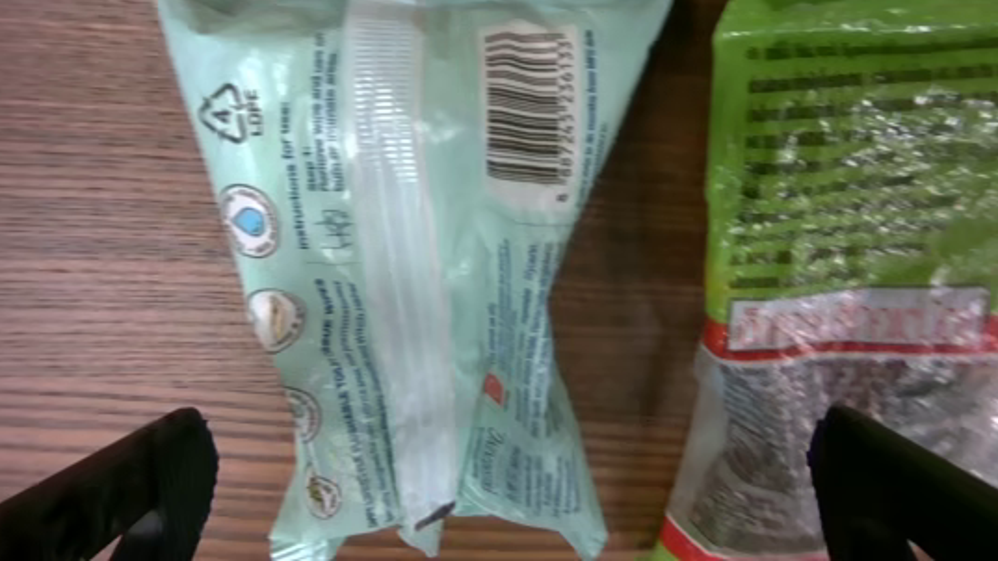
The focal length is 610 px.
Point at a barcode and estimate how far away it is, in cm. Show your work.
Location: (528, 52)
Endpoints: (485, 105), (573, 105)
Apparent size = 573 − 485 = 88 px
Real size ≈ 1.3 cm
Distance = focal length × real size ÷ apparent size = 610 × 1.3 ÷ 88 = 9.0 cm
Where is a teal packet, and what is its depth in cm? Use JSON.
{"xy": [406, 90], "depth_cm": 8.5}
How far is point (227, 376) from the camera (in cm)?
14.4
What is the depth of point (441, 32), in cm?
8.7
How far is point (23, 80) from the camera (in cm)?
11.2
